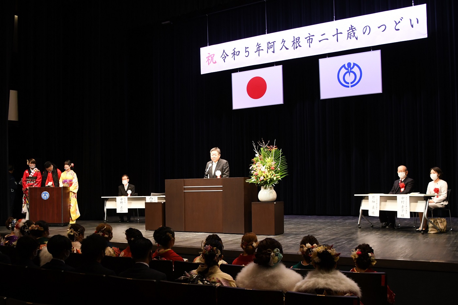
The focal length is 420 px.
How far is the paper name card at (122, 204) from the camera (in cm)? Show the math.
Edges: (122, 196), (122, 213)
Actual size: about 35.7 cm
Apparent size = 213 - 196 = 17 px
Distance from the camera = focal length * actual size / apparent size = 420 * 35.7 / 17 = 882.0 cm
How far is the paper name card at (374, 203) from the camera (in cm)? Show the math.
Edges: (374, 193), (374, 216)
Actual size: about 35.5 cm
Apparent size = 216 - 193 = 23 px
Distance from the camera = focal length * actual size / apparent size = 420 * 35.5 / 23 = 648.3 cm
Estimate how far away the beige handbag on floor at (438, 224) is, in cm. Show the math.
Edges: (428, 225), (446, 225)
Actual size: about 27.0 cm
Apparent size = 446 - 428 = 18 px
Distance from the camera = focal length * actual size / apparent size = 420 * 27.0 / 18 = 630.0 cm
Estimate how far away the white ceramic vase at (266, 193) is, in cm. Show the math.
Edges: (258, 194), (276, 194)
Actual size: about 28.1 cm
Apparent size = 276 - 258 = 18 px
Distance from the camera = focal length * actual size / apparent size = 420 * 28.1 / 18 = 655.7 cm
